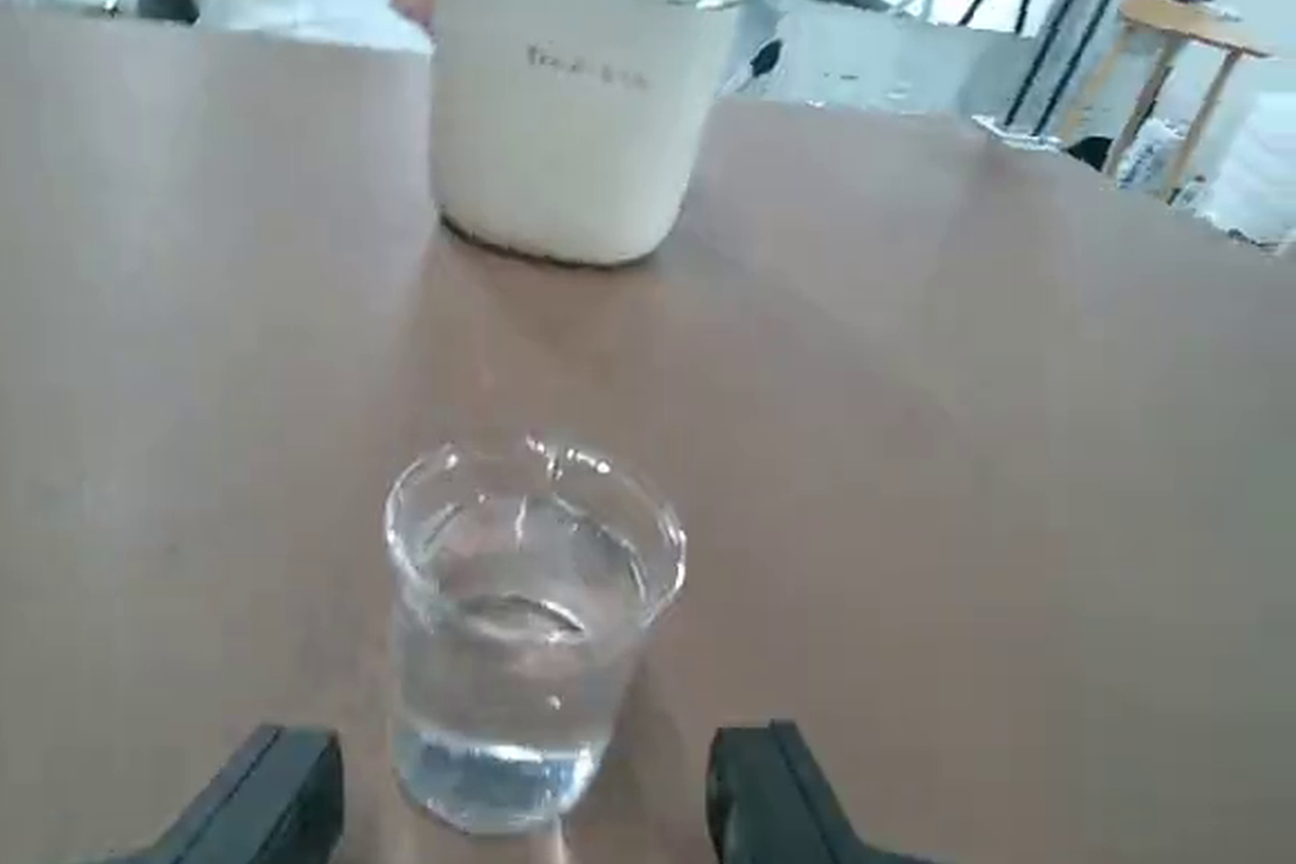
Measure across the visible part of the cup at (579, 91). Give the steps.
Actual span ~ 12.4 cm
Opposite edges: (433, 88), (715, 94)
Span in pixels = sqrt((715 - 433)**2 + (94 - 88)**2) = 282 px
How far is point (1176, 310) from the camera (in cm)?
53.1
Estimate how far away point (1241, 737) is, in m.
0.260
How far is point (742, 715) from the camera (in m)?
0.231
